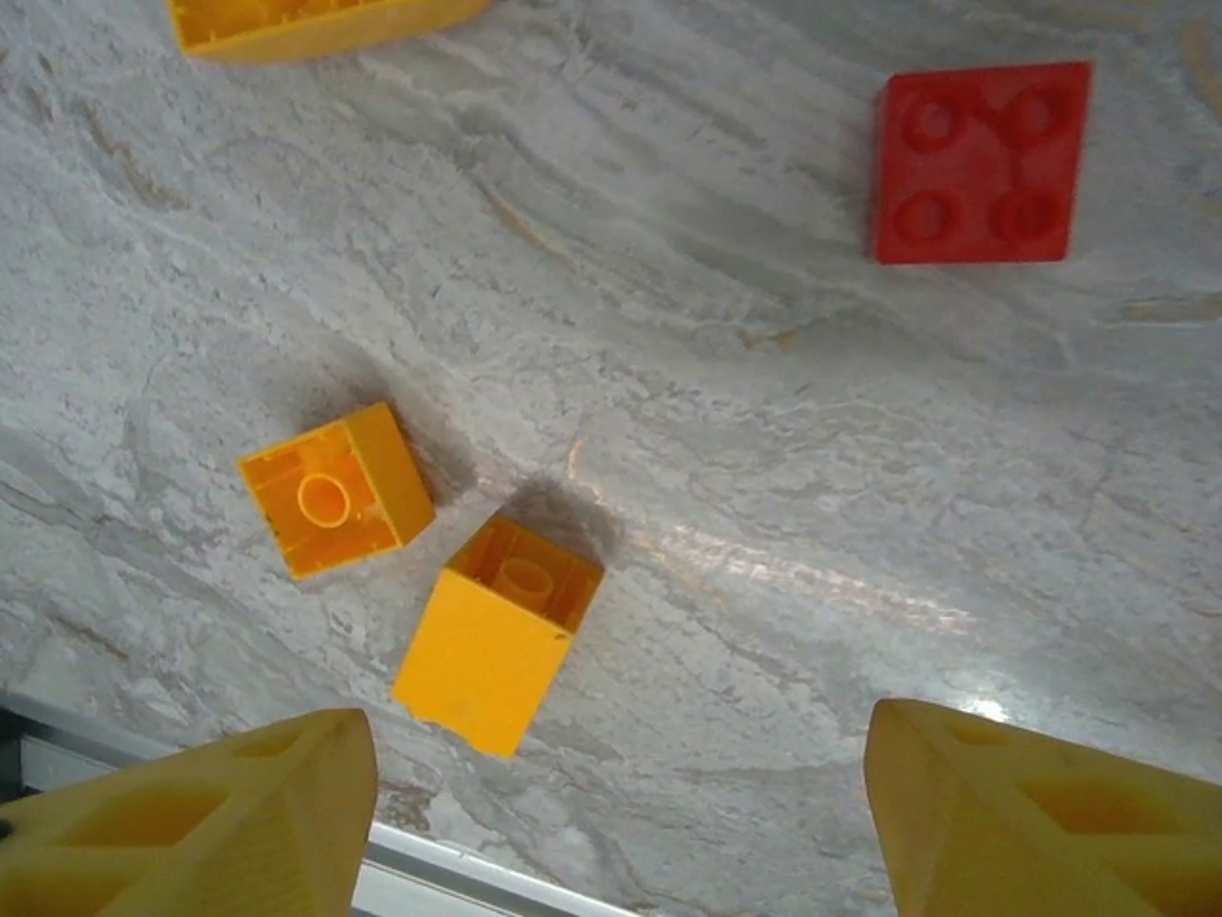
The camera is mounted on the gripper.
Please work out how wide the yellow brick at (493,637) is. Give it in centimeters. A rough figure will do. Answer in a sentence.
Measured across, the yellow brick at (493,637) comes to 3 cm.
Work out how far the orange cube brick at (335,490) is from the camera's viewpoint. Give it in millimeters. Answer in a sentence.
The orange cube brick at (335,490) appears at a camera distance of 171 mm.
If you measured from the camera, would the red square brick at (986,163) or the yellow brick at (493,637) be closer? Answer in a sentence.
Comparing how far the red square brick at (986,163) and the yellow brick at (493,637) are from the camera, the nearer is the red square brick.
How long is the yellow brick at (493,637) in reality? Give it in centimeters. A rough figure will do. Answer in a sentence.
Measured along its longest side, the yellow brick at (493,637) is about 5 cm.
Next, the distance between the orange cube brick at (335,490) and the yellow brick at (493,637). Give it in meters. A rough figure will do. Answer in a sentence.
A straight line from the orange cube brick at (335,490) to the yellow brick at (493,637) would be 0.05 m long.
